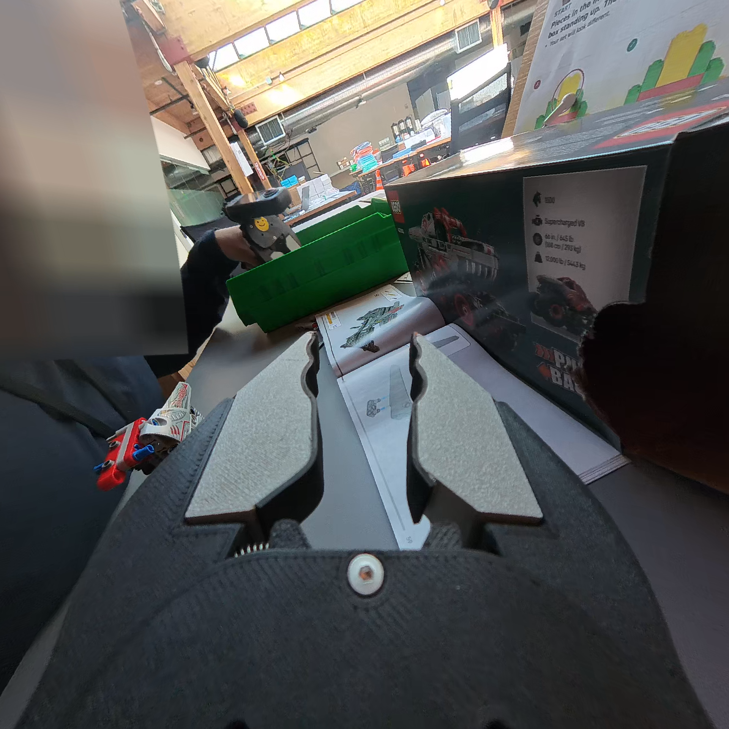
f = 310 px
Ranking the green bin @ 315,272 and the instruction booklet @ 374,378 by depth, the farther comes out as the green bin.
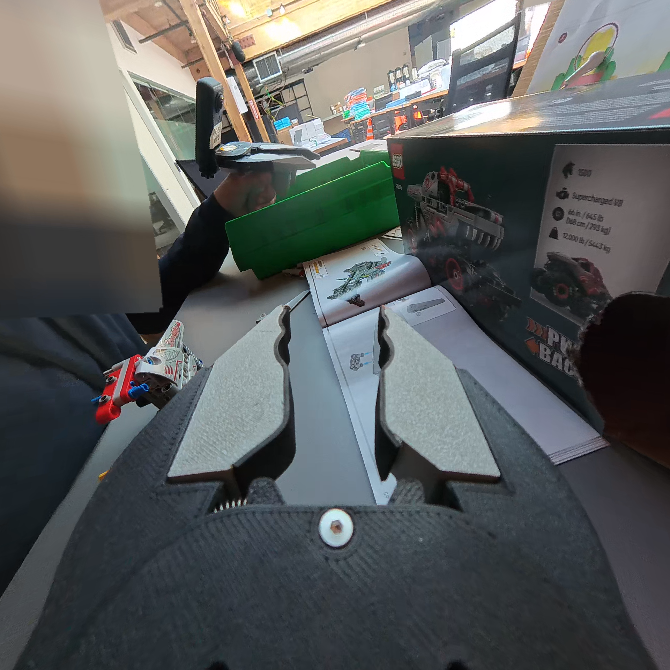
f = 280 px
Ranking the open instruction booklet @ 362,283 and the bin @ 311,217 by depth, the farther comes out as the bin.
